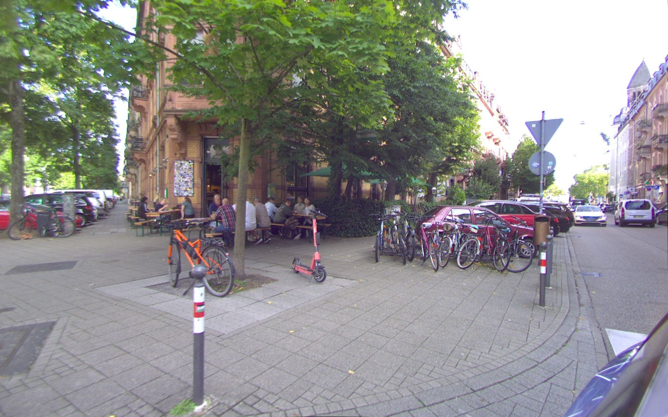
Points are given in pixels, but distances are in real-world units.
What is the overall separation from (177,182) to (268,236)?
6.05 m

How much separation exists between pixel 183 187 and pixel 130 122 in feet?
86.7

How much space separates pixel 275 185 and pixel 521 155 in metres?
59.4

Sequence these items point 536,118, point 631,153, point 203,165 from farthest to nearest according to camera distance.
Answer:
1. point 631,153
2. point 203,165
3. point 536,118

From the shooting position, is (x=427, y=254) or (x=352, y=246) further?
(x=352, y=246)

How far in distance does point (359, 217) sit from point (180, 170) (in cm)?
751

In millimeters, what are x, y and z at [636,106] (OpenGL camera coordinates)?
(51029, 15724, -57429)

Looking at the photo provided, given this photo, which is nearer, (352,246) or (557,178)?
(352,246)

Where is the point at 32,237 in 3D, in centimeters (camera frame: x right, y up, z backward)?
(-971, -104, -1129)

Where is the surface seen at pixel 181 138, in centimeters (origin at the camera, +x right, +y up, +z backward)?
(-580, 250, -1355)

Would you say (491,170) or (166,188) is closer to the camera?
(166,188)

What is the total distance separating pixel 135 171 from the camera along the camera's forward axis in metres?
35.1

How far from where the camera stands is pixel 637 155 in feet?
188

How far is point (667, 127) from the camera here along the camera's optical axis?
40727 mm

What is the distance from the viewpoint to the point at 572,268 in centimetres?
823

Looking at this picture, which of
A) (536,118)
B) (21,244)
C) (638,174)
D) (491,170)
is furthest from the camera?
(638,174)

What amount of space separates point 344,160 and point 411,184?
28.4 feet

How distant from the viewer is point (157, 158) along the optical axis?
17.2m

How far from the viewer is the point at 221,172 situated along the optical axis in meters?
12.1

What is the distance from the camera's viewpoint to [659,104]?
39.8 m

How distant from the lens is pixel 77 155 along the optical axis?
34882 mm

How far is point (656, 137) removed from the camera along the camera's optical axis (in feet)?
133

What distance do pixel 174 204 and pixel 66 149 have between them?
21.6m
